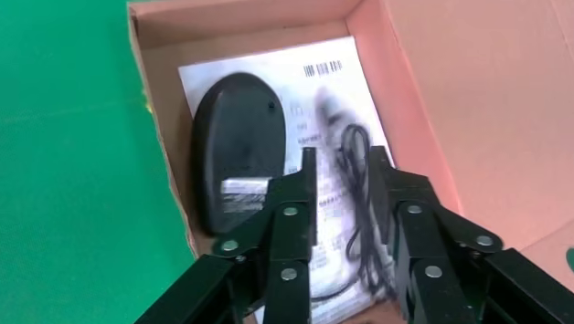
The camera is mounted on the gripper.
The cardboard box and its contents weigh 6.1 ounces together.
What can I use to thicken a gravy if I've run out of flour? Cornstarch mixed with cold water.
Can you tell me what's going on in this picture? A black two-fingered gripper is held over an open cardboard box resting on a green surface. Inside the box are a dark oval object that looks like a computer mouse, a bundled black cord and a white printed sheet with a barcode.
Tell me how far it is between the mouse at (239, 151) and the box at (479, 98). 7.0 inches
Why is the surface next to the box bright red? It's actually green, not red.
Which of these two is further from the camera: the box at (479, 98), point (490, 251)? the box at (479, 98)
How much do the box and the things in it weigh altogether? Together they weigh 6.1 ounces.
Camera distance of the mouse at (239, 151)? 10.4 inches
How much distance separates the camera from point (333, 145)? 12.0 inches
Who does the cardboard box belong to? I can't tell from the photo who owns the box.
